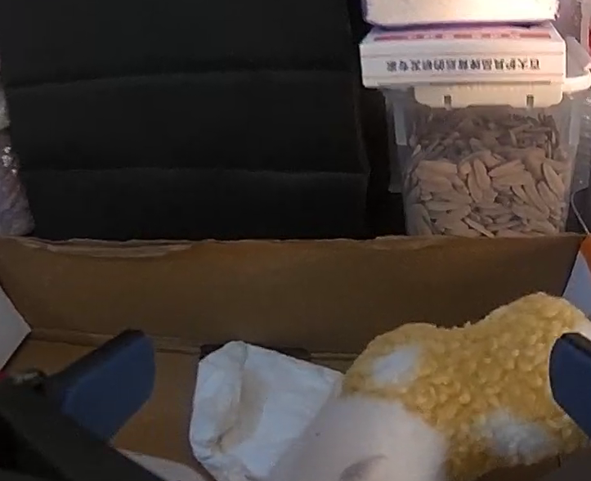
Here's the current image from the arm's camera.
**Question:** If you measured from the camera, would pixel (38, 301) or pixel (362, 273) be closer?
1) pixel (362, 273) 2) pixel (38, 301)
**Answer:** 1)

**Question:** So how far is pixel (362, 273) from pixel (221, 249)?
1) 66 millimetres 2) 105 millimetres
**Answer:** 1)

**Question:** If I'm looking through this camera, how far away is pixel (530, 248)?
1) 820 millimetres 2) 142 millimetres 3) 457 millimetres 4) 255 millimetres
**Answer:** 4)

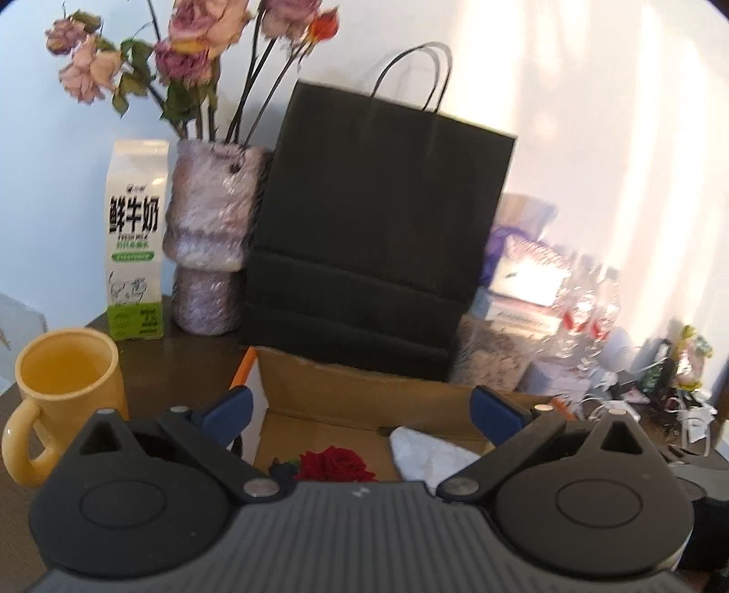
**Question:** If you measured from the camera, would pixel (426, 198) or pixel (245, 325) be closer?
1) pixel (426, 198) 2) pixel (245, 325)
**Answer:** 1)

**Question:** So how far is pixel (361, 470) from pixel (121, 361)?
1) 451 millimetres 2) 126 millimetres 3) 193 millimetres 4) 295 millimetres
**Answer:** 4)

**Question:** If I'm looking through this camera, how far away is pixel (371, 244)?
1) 754 millimetres 2) 368 millimetres 3) 527 millimetres
**Answer:** 2)

